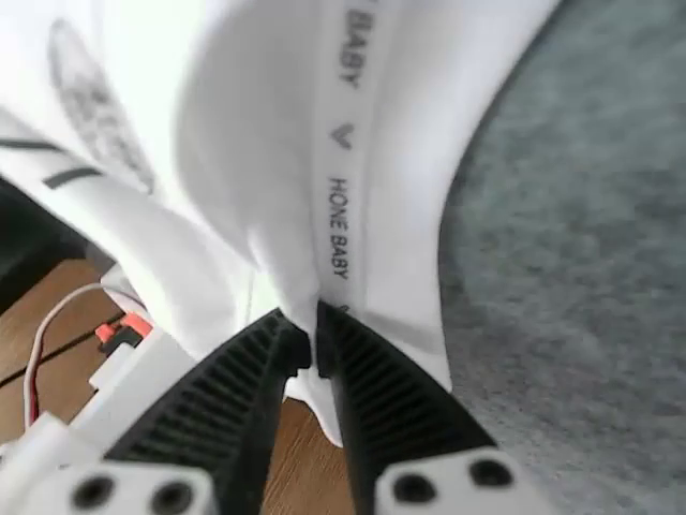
the spot at pixel (461, 372) further than 200 mm from cam -> No.
the spot at pixel (471, 130) further than 50 mm from cam -> Yes.
the spot at pixel (669, 180) further than 40 mm from cam -> Yes.
the spot at pixel (604, 43) further than 30 mm from cam -> Yes.
the spot at pixel (565, 142) further than 51 mm from cam -> Yes.
the spot at pixel (627, 108) further than 30 mm from cam -> Yes.
